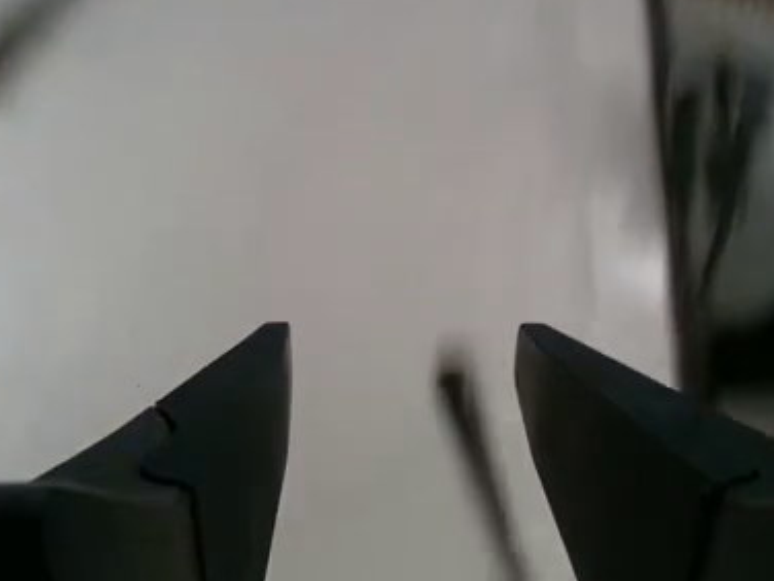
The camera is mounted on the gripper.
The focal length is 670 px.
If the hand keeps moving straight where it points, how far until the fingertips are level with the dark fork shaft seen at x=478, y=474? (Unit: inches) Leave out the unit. 7.0
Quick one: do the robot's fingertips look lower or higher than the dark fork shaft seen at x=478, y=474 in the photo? higher
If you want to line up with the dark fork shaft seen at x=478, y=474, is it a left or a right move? right
